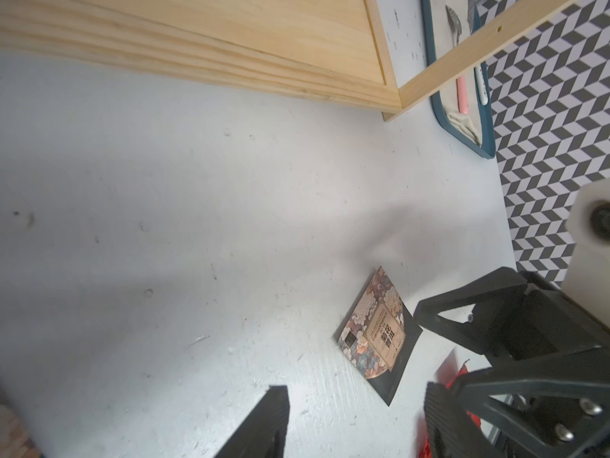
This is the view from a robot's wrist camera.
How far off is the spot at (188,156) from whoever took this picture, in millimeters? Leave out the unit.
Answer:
156
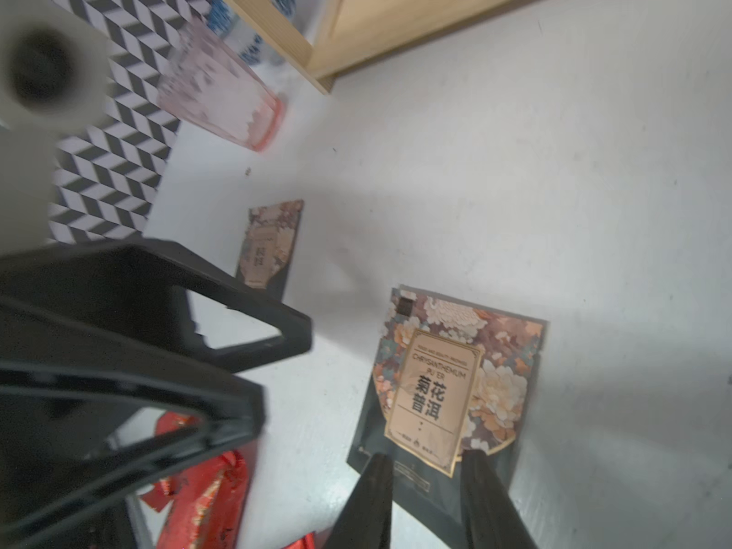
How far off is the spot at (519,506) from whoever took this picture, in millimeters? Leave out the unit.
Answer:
103
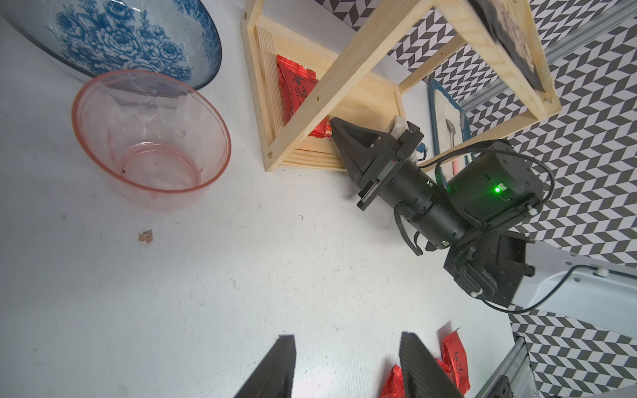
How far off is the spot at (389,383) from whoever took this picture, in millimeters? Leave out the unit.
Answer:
300
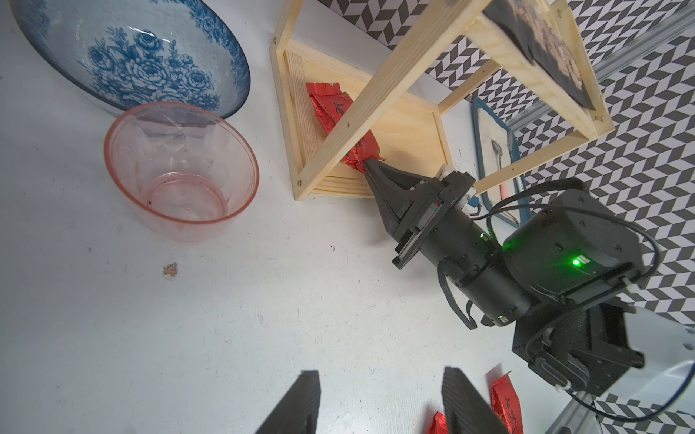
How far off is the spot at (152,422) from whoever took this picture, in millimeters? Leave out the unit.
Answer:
173
